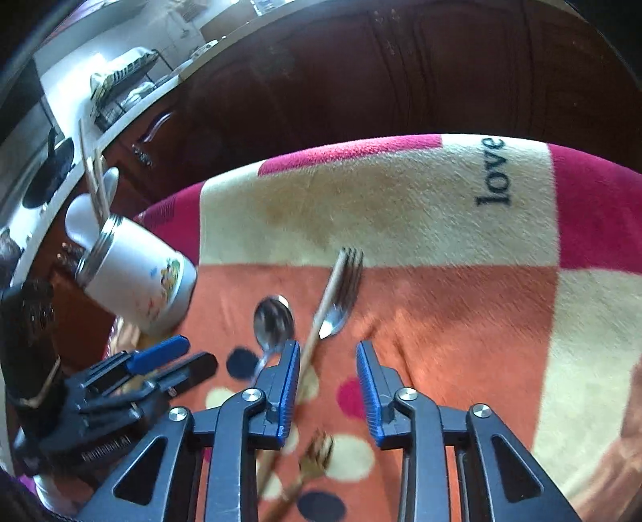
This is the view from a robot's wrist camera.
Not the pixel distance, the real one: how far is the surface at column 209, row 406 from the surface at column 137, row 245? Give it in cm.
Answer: 16.9 cm
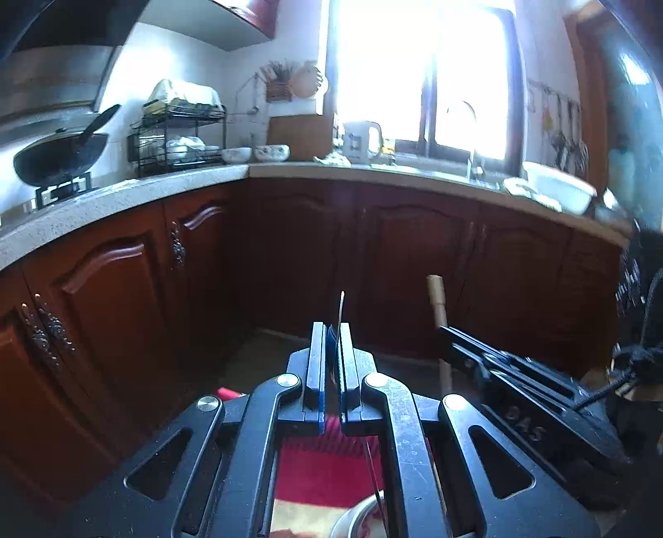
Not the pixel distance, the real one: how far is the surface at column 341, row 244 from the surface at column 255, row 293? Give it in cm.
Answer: 44.6 cm
